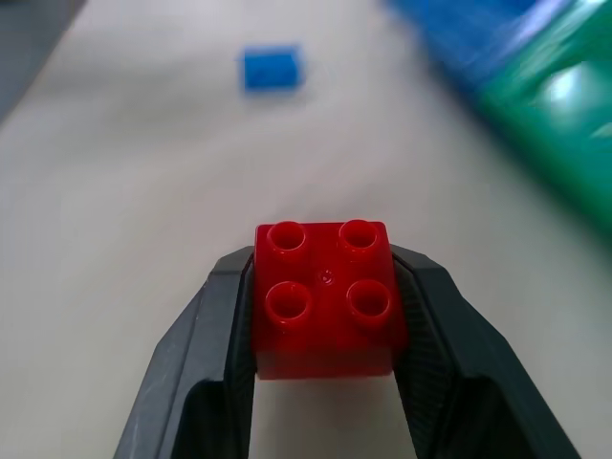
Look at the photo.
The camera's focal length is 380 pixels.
What's the camera depth reading for pixel (526,112)? Tell me briefly. Answer: About 5.3 inches.
what is distance of the square red block at (327,298) to the camera
Tell me briefly. Answer: Approximately 3.0 inches.
Pixel (552,71) closer than pixel (282,271)? Answer: no
Range to pixel (190,309)? Tell me briefly. Answer: I'd estimate 2.7 inches.
Roughly how far is the square red block at (327,298) from pixel (552,71) in the actual scene? Tell me briefly. Answer: It's about 5.0 inches.
